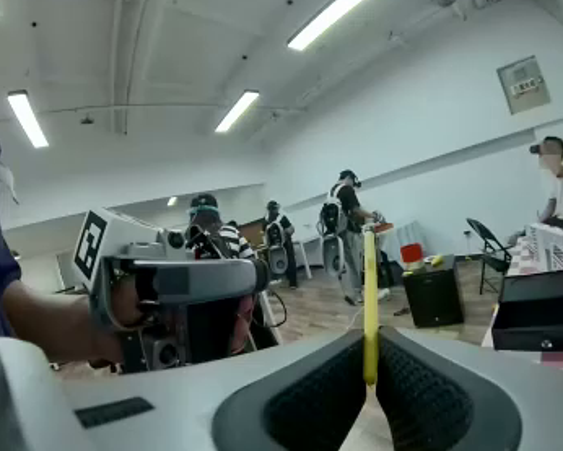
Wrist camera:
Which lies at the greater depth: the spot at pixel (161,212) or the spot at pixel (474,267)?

The spot at pixel (161,212) is farther.

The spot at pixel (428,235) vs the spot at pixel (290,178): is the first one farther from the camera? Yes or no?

No.

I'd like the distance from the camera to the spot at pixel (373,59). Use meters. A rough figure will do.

2.9 metres.

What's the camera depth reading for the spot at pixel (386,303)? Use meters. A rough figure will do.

The depth is 2.4 metres.

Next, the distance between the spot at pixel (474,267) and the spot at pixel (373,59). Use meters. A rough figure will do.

Roughly 3.2 metres in a straight line.

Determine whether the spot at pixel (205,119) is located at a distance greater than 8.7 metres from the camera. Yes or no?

No.

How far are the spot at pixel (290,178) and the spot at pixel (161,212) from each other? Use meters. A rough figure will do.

That's roughly 2.7 metres.

